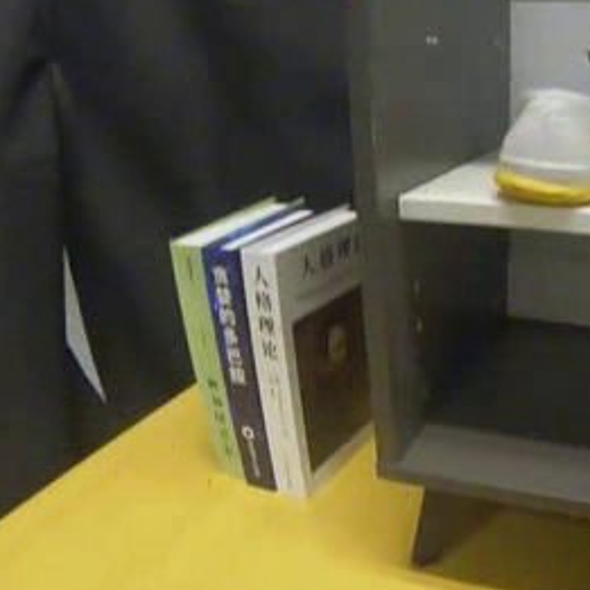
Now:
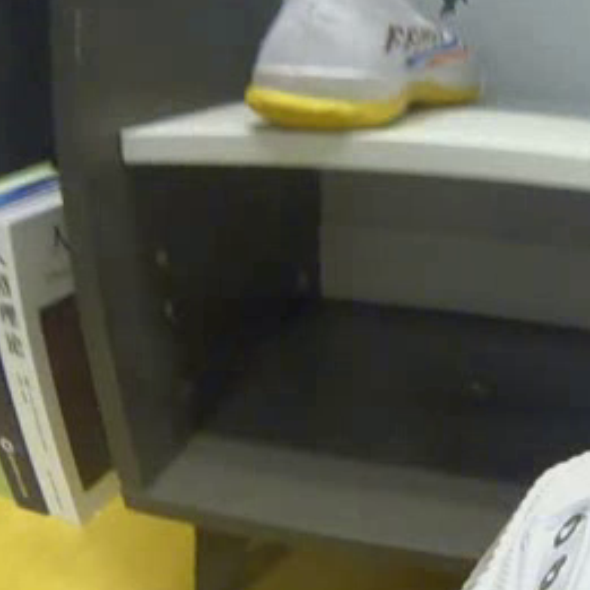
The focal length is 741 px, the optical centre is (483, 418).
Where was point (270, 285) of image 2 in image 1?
[479, 308]
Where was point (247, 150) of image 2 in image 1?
[493, 215]
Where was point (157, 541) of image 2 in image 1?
[377, 510]
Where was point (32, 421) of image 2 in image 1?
[276, 412]
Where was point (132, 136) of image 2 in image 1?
[406, 200]
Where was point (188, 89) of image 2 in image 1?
[424, 152]
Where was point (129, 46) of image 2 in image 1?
[392, 124]
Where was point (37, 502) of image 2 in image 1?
[267, 480]
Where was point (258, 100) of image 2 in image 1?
[504, 180]
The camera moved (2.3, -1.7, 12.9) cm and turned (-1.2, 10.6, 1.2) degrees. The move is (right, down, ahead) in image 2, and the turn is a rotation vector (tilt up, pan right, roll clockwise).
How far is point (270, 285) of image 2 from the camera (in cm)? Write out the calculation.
Same point in image 1: (479, 308)
Lens distortion: too large to triangulate
Depth by eye ≈ 47.6 cm
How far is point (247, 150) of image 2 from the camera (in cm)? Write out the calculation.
Same point in image 1: (493, 215)
Lens distortion: too large to triangulate
Depth by eye ≈ 26.4 cm
